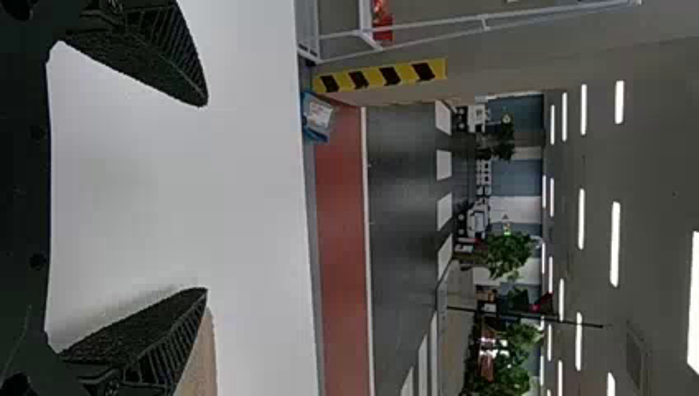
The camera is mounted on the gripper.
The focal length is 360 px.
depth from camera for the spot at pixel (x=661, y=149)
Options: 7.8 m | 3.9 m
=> 3.9 m
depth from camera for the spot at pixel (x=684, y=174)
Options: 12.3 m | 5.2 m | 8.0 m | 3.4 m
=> 3.4 m
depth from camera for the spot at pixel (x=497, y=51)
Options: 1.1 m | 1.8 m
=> 1.8 m
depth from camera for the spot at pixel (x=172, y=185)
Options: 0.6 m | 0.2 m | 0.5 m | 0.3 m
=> 0.3 m
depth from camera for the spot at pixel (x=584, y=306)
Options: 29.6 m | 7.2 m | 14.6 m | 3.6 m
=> 7.2 m
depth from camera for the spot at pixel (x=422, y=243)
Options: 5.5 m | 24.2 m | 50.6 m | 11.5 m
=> 5.5 m
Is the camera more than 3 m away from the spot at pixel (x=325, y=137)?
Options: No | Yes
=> No
